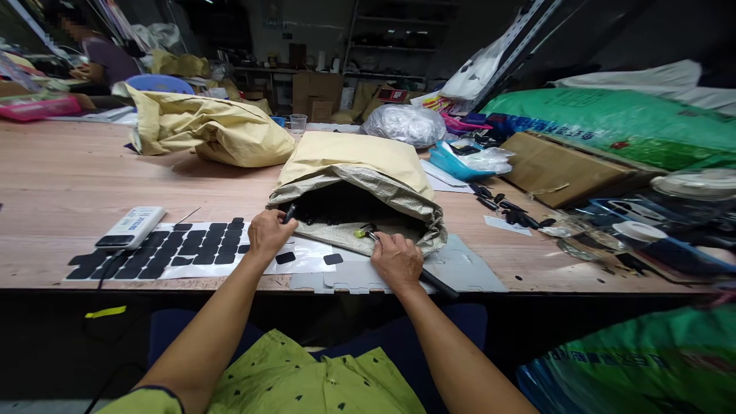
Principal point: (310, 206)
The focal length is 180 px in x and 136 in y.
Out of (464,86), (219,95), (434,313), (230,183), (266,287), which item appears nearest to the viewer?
(434,313)

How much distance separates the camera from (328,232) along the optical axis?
0.43 m

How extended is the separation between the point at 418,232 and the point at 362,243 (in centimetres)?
17.6

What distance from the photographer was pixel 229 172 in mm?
655

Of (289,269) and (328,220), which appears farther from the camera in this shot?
(328,220)

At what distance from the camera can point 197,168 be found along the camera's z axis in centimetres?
66.1

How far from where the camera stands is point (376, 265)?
36.0 cm

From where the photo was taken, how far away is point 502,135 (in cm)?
91.8

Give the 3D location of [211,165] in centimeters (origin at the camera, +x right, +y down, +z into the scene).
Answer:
(-38.1, -20.8, 68.8)

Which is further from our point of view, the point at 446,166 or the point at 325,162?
the point at 446,166

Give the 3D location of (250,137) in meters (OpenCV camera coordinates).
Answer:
(-0.174, -0.266, 0.522)

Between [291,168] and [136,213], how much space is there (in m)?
0.41

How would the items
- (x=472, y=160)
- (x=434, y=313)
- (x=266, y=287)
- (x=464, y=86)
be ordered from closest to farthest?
(x=434, y=313) < (x=266, y=287) < (x=472, y=160) < (x=464, y=86)

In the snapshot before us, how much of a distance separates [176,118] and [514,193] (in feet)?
3.74

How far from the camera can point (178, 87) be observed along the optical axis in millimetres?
1130

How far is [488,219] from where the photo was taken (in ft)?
1.74

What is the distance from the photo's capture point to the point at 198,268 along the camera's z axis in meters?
0.36

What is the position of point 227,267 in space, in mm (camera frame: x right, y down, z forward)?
(-169, 168, 368)

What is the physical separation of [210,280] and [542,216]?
0.96 metres

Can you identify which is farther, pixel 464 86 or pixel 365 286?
pixel 464 86

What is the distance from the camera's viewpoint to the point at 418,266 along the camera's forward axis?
0.34 m

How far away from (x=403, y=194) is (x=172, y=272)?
19.95 inches

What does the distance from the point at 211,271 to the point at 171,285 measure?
70mm
